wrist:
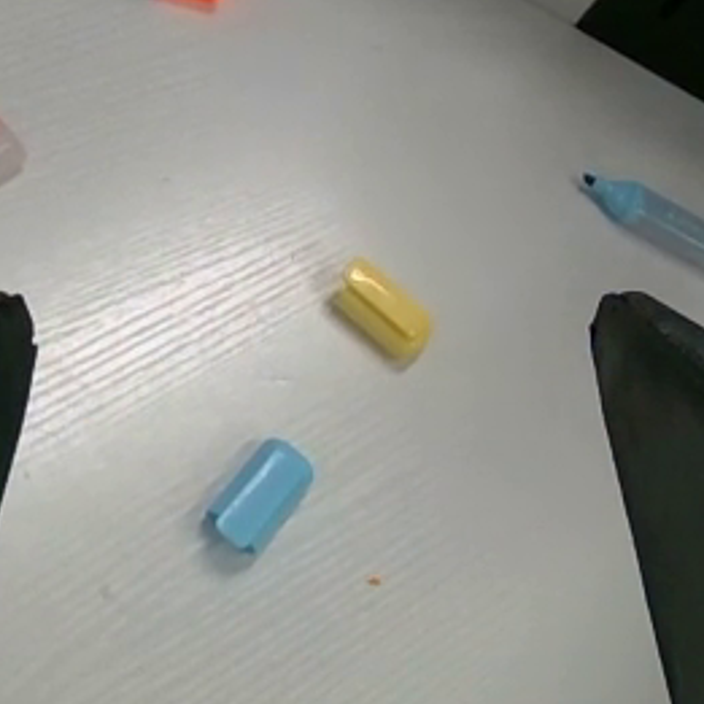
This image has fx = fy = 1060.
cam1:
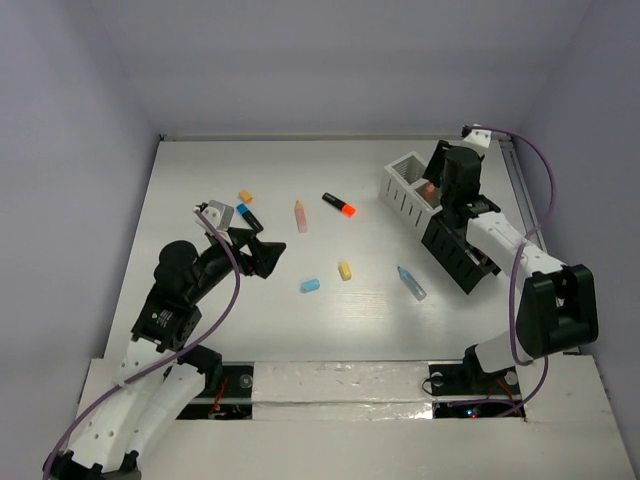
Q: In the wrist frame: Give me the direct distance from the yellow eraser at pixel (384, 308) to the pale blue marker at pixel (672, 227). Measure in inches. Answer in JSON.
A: {"estimate_in": 6.7}
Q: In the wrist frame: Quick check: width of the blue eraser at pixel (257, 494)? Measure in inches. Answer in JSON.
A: {"estimate_in": 1.0}
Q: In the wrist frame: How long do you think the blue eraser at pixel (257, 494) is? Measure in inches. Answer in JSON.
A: {"estimate_in": 1.7}
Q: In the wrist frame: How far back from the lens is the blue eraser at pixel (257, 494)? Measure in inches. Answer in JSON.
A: {"estimate_in": 15.1}
